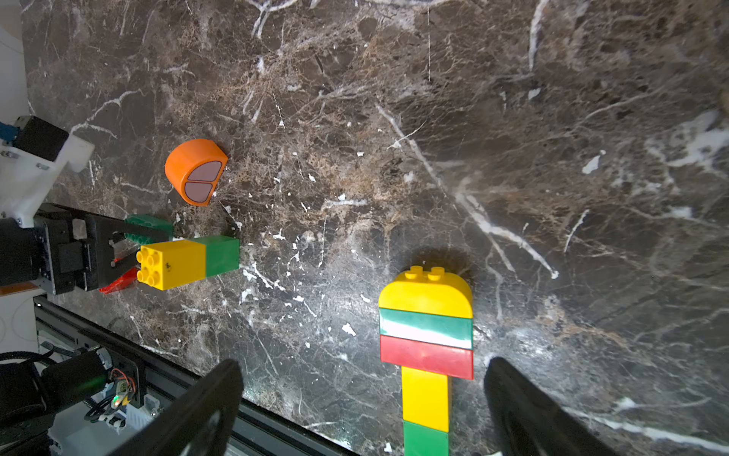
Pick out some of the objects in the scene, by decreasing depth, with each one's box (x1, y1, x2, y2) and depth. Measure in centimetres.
1. green toy block: [190, 235, 240, 277]; 26.4 cm
2. orange toy block: [165, 139, 228, 206]; 25.8 cm
3. yellow toy block: [402, 367, 450, 433]; 17.8 cm
4. yellow toy block: [379, 266, 473, 318]; 16.9 cm
5. red toy block: [380, 335, 474, 380]; 16.7 cm
6. green toy block: [380, 308, 473, 350]; 16.7 cm

